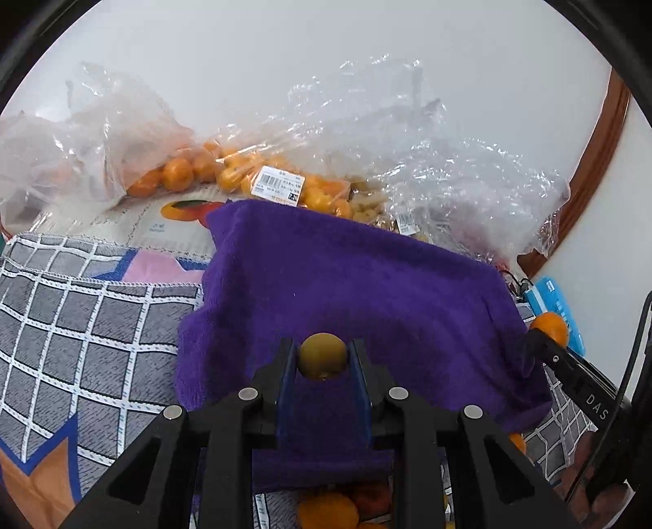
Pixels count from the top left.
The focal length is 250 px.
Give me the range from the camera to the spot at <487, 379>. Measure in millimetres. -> 195
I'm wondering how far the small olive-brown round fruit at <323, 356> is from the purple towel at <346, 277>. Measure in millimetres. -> 123
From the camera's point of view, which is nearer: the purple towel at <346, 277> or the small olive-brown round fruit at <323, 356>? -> small olive-brown round fruit
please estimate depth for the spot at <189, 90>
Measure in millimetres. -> 228
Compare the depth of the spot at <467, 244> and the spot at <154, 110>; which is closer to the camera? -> spot at <154, 110>
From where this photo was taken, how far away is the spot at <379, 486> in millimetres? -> 103
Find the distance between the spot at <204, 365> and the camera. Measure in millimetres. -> 106
